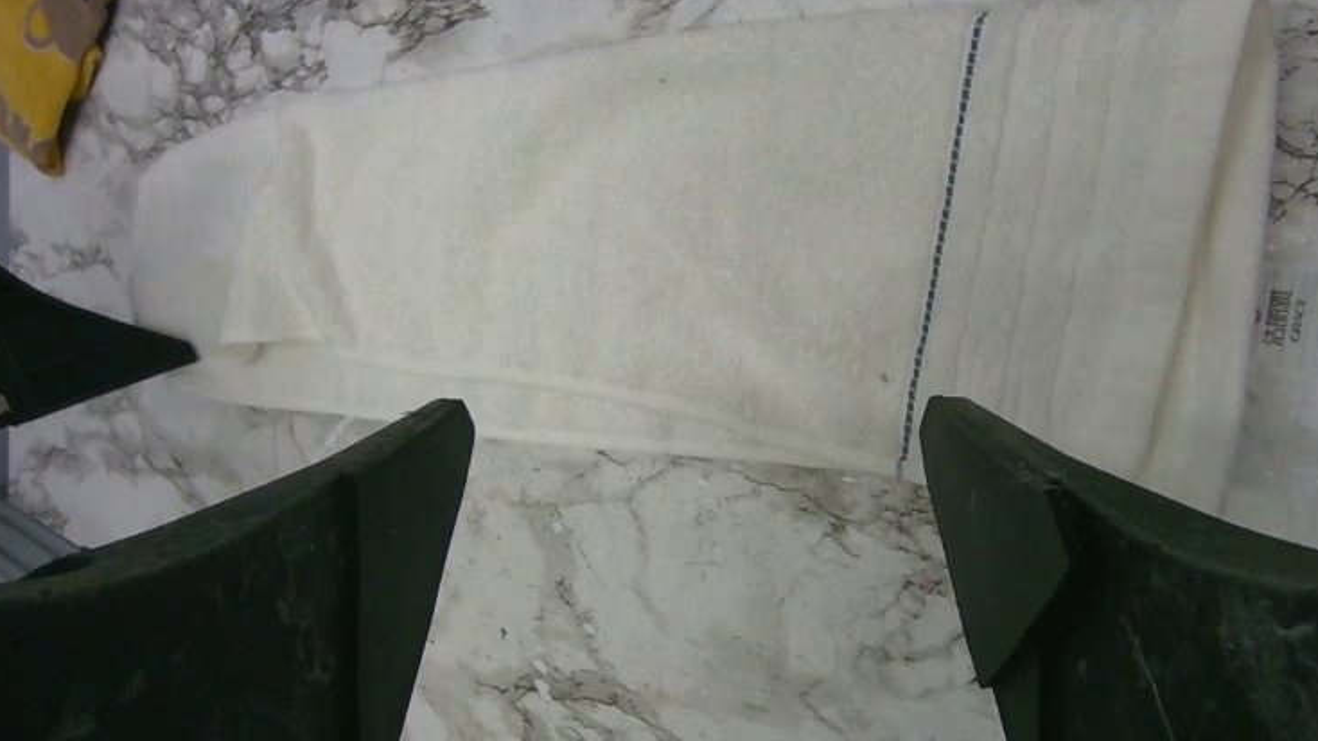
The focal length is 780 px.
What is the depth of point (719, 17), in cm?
29.2
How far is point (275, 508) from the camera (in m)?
0.089
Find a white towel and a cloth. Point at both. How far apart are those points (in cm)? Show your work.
White towel: at (692, 243), depth ≈ 30.1 cm
Cloth: at (42, 6), depth ≈ 53.6 cm
Offset in the image plane ≈ 50.1 cm
Depth offset = 53.6 - 30.1 = 23.5 cm
Distance = sqrt(offset in the image plane^2 + depth offset^2) = sqrt(50.1^2 + 23.5^2) = 55.3 cm
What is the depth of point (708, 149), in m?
0.296
